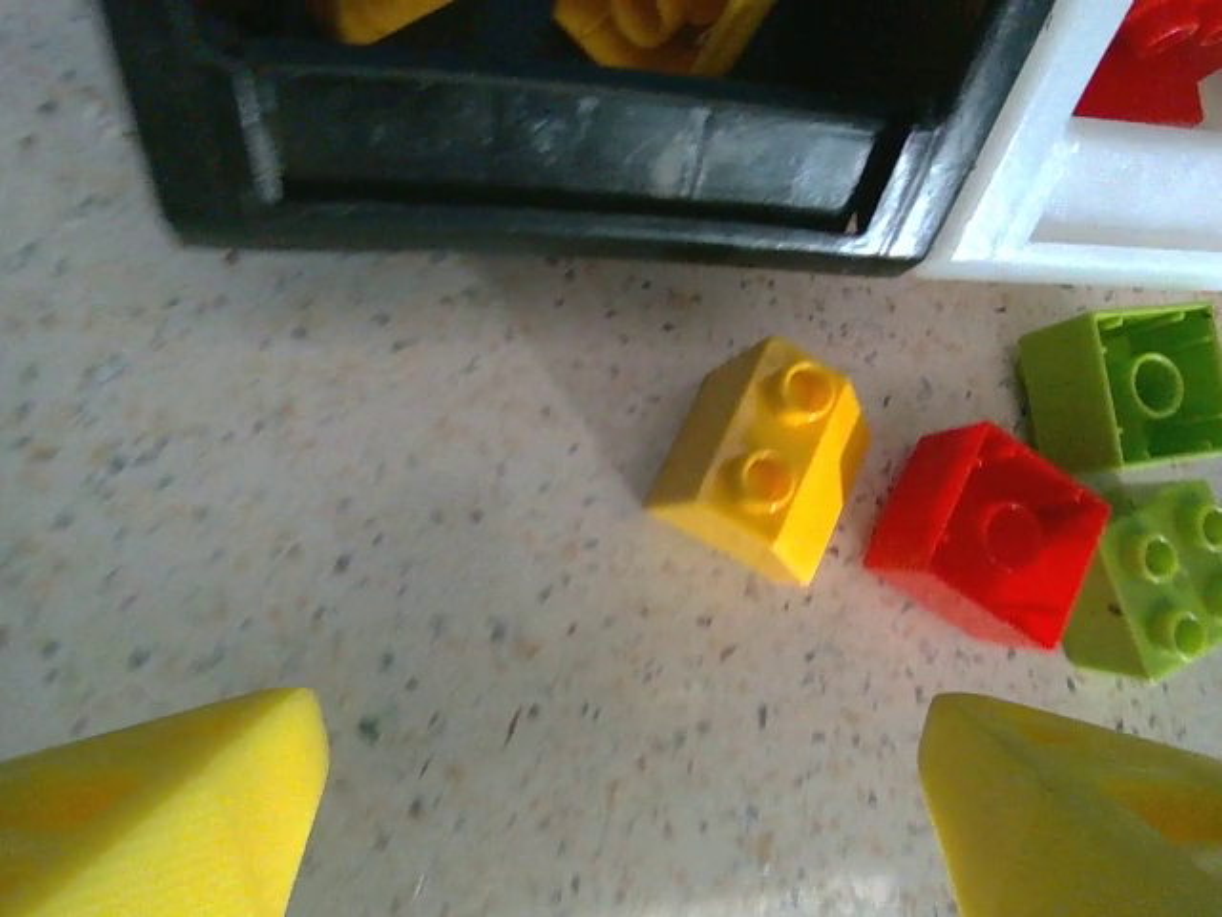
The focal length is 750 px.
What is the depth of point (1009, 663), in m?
0.16
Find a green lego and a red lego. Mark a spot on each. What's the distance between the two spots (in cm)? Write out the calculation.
Green lego: pixel (1121, 383), depth ≈ 14.8 cm
Red lego: pixel (986, 533), depth ≈ 13.5 cm
Gap across the image ≈ 4.5 cm
Depth gap = 14.8 − 13.5 = 1.3 cm
Distance = √(gap across the image² + depth gap²) = √(4.5² + 1.3²) = 4.7 cm
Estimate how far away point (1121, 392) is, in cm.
14.8
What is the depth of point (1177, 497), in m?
0.15
